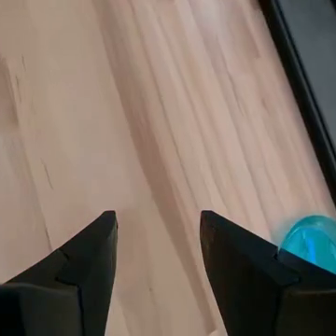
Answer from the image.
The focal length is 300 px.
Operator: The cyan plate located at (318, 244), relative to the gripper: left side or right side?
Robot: right
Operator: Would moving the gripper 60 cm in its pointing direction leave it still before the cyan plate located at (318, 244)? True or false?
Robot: false
